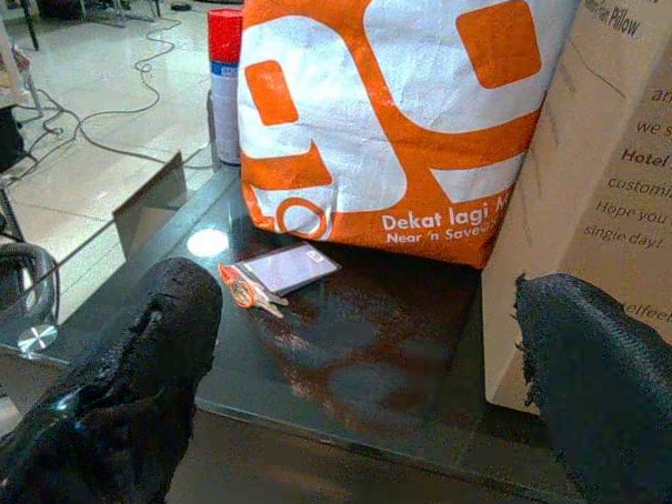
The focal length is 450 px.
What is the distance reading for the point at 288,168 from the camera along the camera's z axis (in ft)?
1.411

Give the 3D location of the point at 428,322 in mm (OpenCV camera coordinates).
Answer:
(81, 62, 399)

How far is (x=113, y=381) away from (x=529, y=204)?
0.327 m

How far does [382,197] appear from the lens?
1.357 feet

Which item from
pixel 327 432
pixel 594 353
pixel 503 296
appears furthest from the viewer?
pixel 503 296

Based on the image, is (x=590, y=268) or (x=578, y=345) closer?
(x=578, y=345)

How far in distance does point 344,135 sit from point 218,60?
0.783 ft

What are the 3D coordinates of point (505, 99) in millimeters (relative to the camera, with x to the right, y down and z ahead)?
(131, -117, 344)

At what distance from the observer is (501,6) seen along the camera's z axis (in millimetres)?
309

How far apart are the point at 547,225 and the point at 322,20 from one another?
231mm

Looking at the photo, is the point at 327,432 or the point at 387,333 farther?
the point at 387,333

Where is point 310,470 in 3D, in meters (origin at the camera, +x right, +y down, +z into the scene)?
(-0.019, 0.163, 0.339)

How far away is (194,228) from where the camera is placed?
490 mm

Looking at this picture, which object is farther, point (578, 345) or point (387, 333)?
point (387, 333)

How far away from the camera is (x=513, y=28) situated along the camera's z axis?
12.48 inches

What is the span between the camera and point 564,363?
8.4 centimetres

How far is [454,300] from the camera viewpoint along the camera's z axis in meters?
0.422

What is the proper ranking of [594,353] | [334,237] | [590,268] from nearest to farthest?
[594,353], [590,268], [334,237]

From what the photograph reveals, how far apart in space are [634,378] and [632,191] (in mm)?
186

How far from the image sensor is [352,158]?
1.311 ft

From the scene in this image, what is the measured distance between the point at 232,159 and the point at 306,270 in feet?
0.801

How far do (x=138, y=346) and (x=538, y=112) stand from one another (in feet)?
1.204

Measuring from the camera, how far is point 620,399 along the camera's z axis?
2.73 inches
